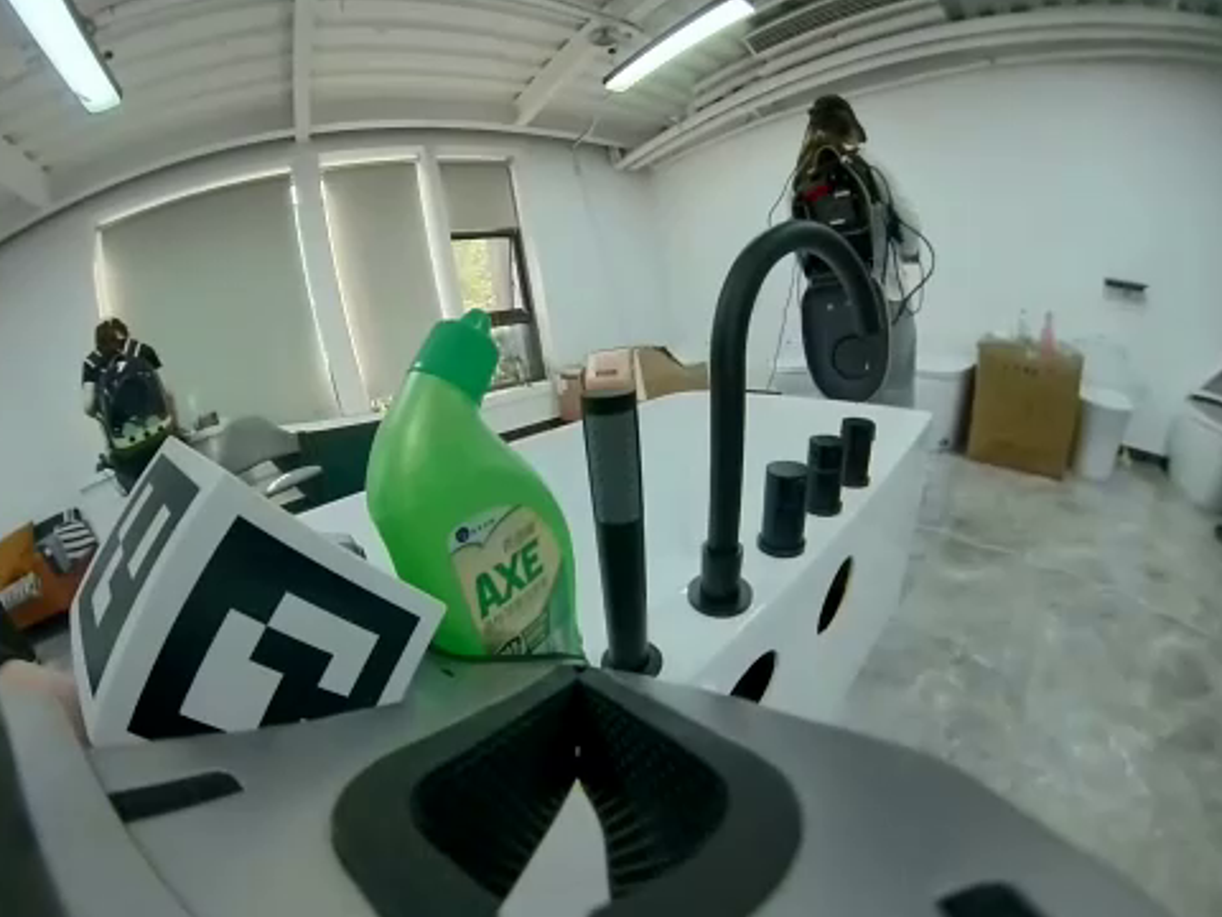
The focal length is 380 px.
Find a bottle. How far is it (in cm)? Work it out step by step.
Location: (467, 515)
Edge pixels: (380, 539), (541, 478)
Span in pixels = sqrt((541 - 380)^2 + (539 - 478)^2) = 172 px
Actual span: about 6.8 cm
Depth = focal length * actual span / span in pixels = 380 * 6.8 / 172 = 15.0 cm
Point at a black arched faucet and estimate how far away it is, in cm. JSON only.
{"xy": [729, 426], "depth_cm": 24.0}
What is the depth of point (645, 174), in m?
3.340
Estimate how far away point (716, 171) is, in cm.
275.4
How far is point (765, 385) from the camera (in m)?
3.246
